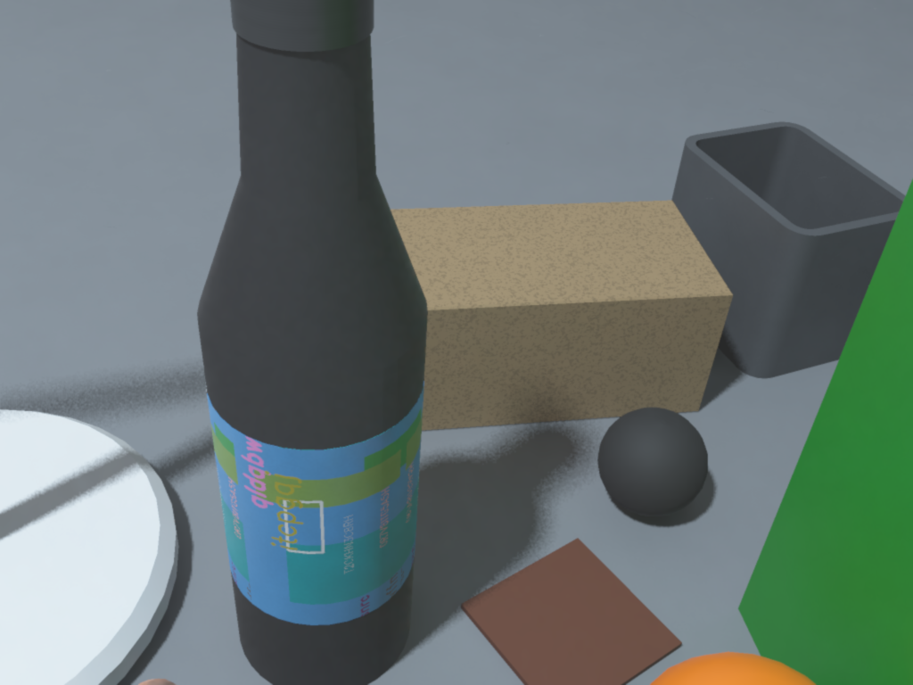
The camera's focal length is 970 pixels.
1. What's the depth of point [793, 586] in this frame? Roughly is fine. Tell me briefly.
316 mm or so.
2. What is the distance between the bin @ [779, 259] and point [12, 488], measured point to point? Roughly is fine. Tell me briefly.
About 324 mm, straight-line.
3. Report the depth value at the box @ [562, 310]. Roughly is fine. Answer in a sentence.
The camera is 388 mm from the box @ [562, 310].
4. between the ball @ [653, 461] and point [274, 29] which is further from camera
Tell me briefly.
Probably the ball @ [653, 461].
